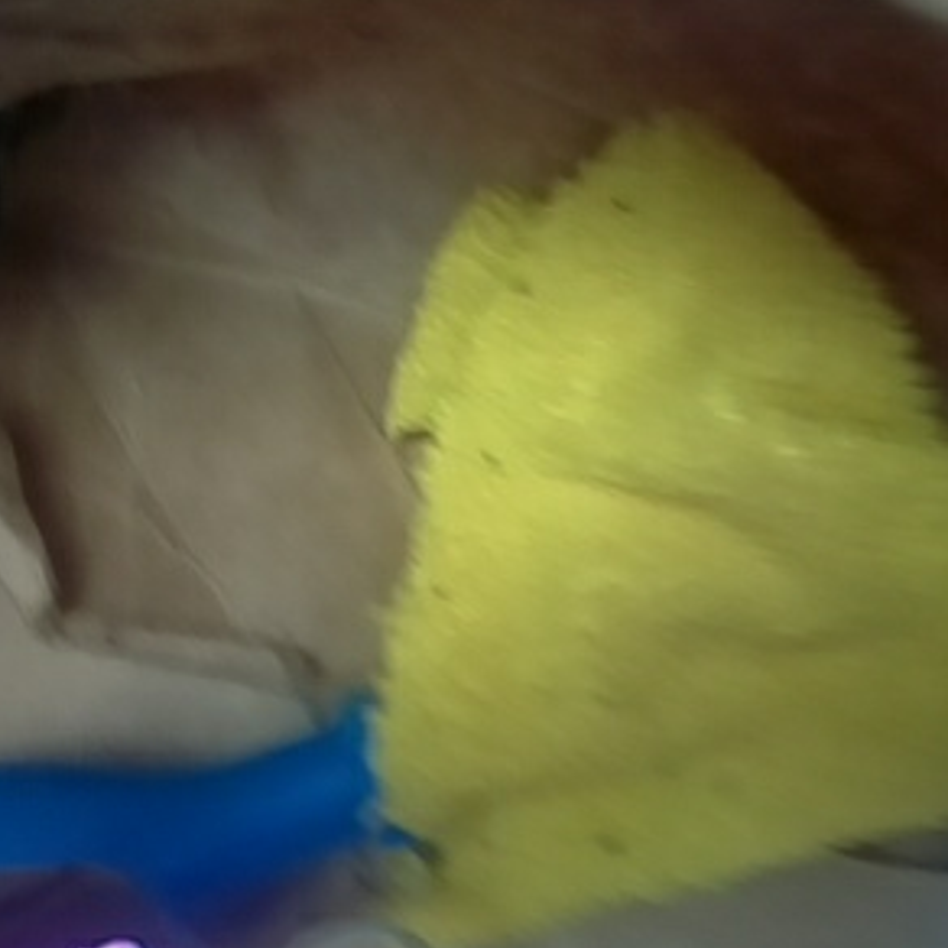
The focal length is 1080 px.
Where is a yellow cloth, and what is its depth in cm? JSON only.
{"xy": [709, 569], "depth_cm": 10.2}
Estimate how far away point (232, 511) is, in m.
0.131
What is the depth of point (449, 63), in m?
0.127
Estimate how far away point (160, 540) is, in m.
0.127
